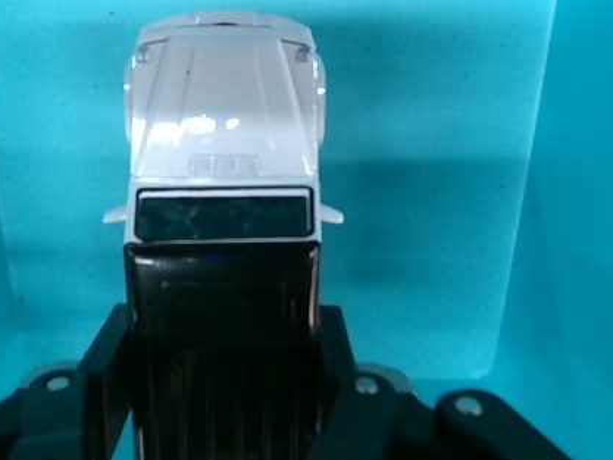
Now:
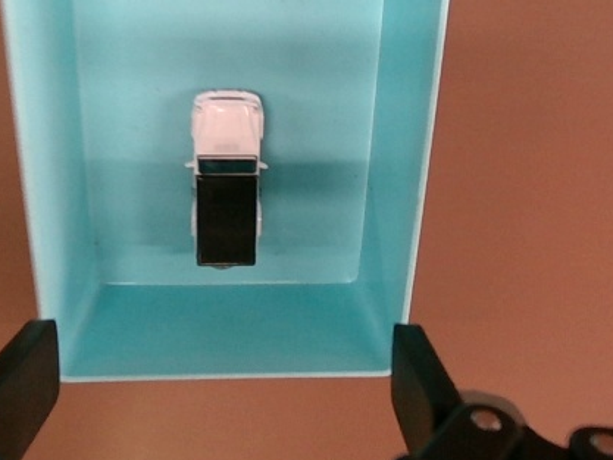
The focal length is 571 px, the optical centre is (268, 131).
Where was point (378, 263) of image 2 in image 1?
[557, 367]
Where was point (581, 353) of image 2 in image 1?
out of view
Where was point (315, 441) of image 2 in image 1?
out of view
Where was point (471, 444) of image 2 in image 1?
on the gripper
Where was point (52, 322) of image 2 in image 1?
on the gripper
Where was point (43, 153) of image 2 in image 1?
out of view
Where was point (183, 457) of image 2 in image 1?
out of view
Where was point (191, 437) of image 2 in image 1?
out of view
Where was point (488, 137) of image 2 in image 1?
out of view
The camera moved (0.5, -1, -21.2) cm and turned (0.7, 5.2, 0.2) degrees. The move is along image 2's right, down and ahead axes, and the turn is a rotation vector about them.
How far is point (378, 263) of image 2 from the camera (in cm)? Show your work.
Same point in image 1: (557, 367)
Lens distortion: small
With the camera's turn undone = (557, 367) rotated by (-0.7, -5.2, -0.2) degrees = (497, 365)
Disparity in x = 497 − 378 = 119 px
Pixels from centre = 497 − 268 = 229 px
Depth = (focal length × move right − pixels from centre × move ahead) / disparity = (571 × 0.5 − 229 × (-21.2)) / 119 = (285.5 − (-4854.8)) / 119 = 5140.3 / 119 = 43.2 cm
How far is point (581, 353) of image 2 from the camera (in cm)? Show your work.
Same point in image 1: out of view, so can't triangulate
Depth by eye ≈ 52.3 cm
